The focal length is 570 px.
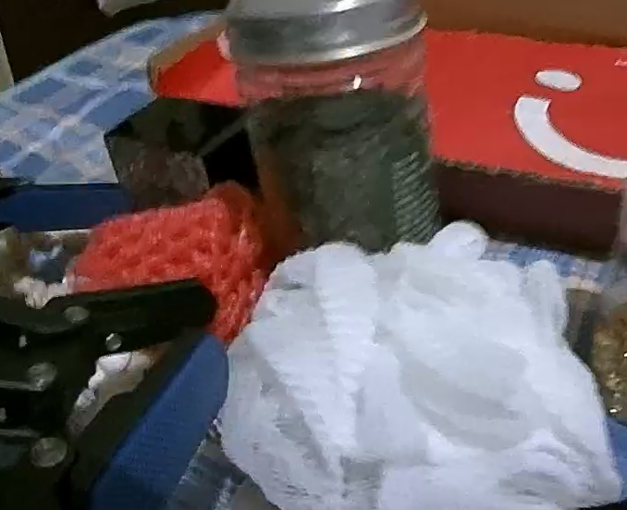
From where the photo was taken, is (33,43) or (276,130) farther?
(33,43)

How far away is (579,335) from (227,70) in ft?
0.904

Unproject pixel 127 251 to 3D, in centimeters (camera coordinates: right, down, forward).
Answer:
(-6.6, 0.0, 19.3)

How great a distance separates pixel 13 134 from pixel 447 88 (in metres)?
0.359

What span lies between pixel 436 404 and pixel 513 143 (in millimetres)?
225

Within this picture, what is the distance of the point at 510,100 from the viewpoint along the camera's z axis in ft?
1.076

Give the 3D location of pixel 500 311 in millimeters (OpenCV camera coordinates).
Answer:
(36, 12, 108)

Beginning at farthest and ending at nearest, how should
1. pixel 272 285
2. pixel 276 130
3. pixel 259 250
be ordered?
1. pixel 259 250
2. pixel 276 130
3. pixel 272 285

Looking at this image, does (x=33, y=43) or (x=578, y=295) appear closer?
(x=578, y=295)

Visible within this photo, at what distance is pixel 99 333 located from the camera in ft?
0.477

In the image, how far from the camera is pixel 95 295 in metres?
0.151

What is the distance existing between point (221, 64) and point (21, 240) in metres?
0.173

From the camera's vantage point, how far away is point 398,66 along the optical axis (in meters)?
0.139

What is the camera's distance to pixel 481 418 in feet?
0.319

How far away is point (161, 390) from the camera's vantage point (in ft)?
0.307

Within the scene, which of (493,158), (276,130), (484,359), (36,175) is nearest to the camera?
(484,359)

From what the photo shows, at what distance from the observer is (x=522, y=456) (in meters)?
0.096

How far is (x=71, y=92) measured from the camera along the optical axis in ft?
1.605

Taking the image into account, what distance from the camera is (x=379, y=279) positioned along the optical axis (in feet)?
0.382

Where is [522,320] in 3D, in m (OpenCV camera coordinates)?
(0.041, 0.014, 0.108)

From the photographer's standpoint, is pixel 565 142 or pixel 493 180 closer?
pixel 493 180

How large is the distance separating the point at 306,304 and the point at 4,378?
73 millimetres

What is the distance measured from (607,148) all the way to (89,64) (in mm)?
513
